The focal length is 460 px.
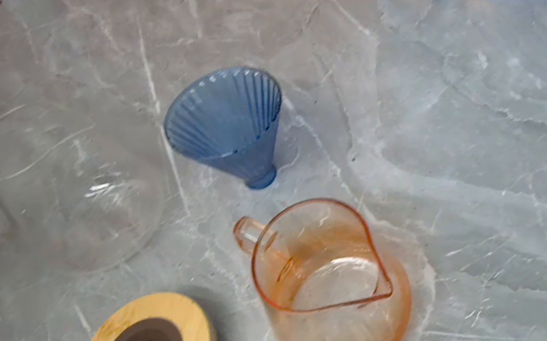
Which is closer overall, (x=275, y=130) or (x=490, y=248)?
(x=490, y=248)

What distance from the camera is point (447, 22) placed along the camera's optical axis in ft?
1.629

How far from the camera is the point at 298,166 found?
44.6cm

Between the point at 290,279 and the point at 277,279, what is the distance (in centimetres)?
2.5

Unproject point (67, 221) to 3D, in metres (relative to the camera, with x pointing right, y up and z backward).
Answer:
(-0.188, -0.051, -0.508)

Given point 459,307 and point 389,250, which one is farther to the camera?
point 389,250

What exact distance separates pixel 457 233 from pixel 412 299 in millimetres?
64

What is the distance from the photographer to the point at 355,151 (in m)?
0.432

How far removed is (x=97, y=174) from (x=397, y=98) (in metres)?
0.314

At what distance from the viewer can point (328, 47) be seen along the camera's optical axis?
0.537 metres

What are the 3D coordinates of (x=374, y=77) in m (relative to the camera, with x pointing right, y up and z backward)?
(0.108, 0.091, -0.483)

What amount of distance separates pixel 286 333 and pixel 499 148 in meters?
0.232

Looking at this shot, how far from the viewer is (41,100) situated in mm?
653

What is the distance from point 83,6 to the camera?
0.768 meters

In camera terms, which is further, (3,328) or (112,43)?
(112,43)

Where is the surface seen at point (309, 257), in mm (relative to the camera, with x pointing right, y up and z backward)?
(30, -64, -361)

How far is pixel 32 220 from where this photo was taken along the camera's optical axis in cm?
52.5

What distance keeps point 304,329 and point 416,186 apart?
0.482ft

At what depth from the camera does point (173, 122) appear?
41.7cm

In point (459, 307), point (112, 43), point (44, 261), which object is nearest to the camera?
point (459, 307)

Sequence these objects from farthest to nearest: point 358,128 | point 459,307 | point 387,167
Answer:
1. point 358,128
2. point 387,167
3. point 459,307

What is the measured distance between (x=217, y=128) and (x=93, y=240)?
0.154 m

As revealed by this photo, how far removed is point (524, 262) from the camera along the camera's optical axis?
305mm
